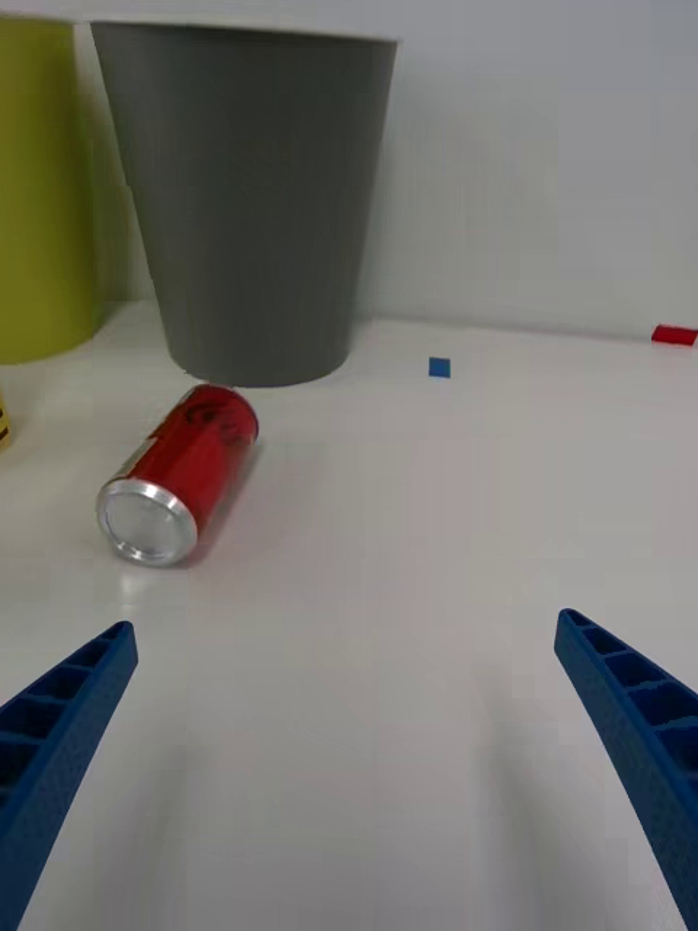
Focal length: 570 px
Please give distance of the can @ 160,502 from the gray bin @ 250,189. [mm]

roughly 214 millimetres

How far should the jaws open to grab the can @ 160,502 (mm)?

roughly 48 millimetres

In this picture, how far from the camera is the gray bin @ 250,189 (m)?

roughly 0.357 metres

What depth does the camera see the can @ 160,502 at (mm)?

roughly 262 millimetres

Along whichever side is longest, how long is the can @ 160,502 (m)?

roughly 0.112 metres

